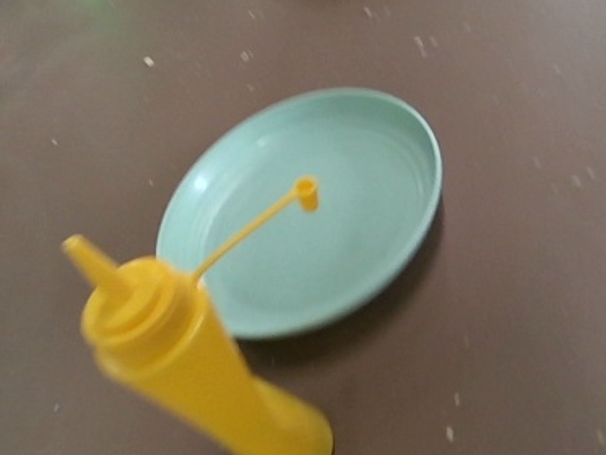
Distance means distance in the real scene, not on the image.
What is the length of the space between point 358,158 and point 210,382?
9.50 inches

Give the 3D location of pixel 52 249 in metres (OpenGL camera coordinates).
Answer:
(-0.205, -0.019, -0.528)

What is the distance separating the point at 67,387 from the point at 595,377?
0.329m

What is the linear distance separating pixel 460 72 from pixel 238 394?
1.018 feet

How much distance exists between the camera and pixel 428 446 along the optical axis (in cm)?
29.6

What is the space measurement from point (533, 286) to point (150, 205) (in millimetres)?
309

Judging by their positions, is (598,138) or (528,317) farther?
(598,138)

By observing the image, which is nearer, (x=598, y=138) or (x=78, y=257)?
(x=78, y=257)

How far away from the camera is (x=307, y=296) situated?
1.223ft

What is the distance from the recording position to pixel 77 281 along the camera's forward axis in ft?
1.604

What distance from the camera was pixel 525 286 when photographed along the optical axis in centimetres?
32.6

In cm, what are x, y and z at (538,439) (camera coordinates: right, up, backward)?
(10.8, -9.7, -27.6)

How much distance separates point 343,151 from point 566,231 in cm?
16.4

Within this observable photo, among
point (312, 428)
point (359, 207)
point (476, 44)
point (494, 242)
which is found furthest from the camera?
point (476, 44)

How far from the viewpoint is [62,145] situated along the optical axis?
2.060 feet

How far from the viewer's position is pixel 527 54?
43.7 centimetres

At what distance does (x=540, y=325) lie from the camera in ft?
1.018

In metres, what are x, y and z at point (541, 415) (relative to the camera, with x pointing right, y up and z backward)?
(0.112, -0.088, -0.282)

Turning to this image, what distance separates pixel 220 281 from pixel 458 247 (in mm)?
154

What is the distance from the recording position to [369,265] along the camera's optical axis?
1.205ft

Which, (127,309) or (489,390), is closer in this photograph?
(127,309)

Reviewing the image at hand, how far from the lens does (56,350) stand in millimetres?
452

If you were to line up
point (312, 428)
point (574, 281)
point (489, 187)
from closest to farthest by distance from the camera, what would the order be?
point (312, 428) < point (574, 281) < point (489, 187)
